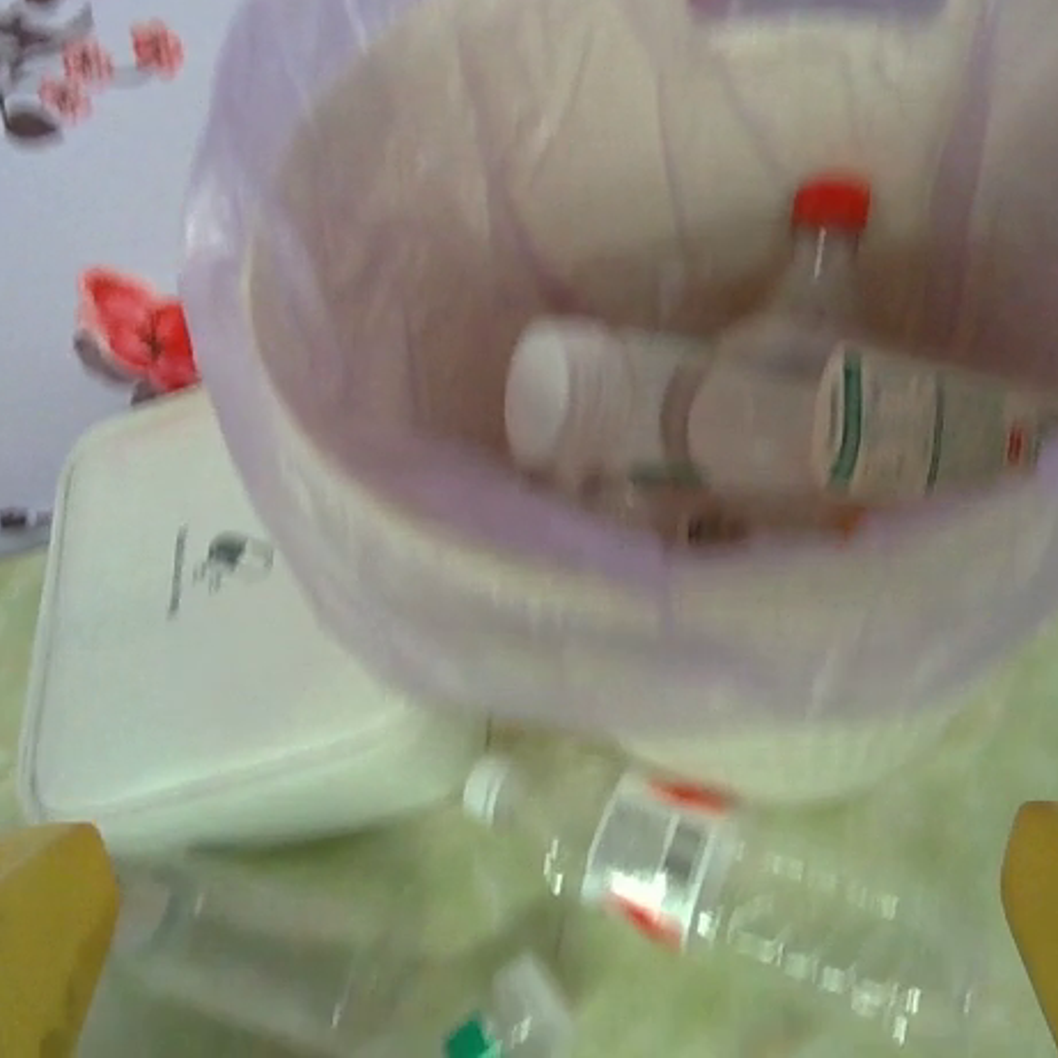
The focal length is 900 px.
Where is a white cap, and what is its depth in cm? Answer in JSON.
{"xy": [489, 776], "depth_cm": 42.0}
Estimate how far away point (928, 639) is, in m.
0.170
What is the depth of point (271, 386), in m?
0.223
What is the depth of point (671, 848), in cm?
36.8
